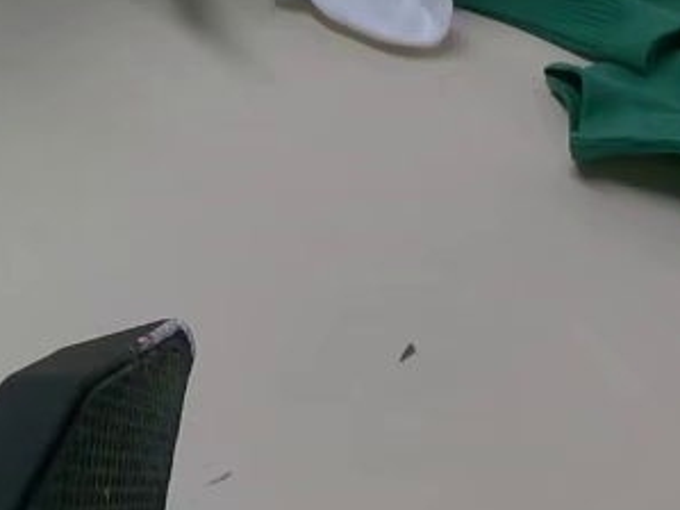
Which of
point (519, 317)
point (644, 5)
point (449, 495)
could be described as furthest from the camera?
point (644, 5)

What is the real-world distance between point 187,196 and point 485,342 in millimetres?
107

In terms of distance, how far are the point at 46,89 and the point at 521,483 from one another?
0.22 meters

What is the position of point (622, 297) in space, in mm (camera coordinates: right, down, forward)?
(86, 13, 265)

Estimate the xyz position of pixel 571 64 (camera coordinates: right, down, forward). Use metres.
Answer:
(0.087, -0.071, 0.326)

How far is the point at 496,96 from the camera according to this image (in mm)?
331

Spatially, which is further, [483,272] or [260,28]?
[260,28]

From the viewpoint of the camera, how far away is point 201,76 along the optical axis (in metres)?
0.34

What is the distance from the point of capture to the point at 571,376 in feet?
0.80

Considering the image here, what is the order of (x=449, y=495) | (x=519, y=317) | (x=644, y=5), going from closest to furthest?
(x=449, y=495) < (x=519, y=317) < (x=644, y=5)

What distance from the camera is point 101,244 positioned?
0.28m

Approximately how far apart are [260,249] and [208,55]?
10.4cm

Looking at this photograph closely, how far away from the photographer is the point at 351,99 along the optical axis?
1.076 feet

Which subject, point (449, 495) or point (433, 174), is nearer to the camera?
point (449, 495)

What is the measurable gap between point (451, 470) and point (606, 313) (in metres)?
0.07

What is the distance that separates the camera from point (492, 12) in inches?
14.37

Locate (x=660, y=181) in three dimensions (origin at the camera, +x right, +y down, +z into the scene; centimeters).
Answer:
(11.2, -2.6, 30.1)

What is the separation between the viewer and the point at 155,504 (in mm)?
94

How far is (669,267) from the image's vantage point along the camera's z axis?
10.75 inches

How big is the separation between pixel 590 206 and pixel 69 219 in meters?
0.17

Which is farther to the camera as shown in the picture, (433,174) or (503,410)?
(433,174)

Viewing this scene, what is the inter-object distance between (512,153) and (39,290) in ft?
0.53

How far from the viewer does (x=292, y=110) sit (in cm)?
32.3
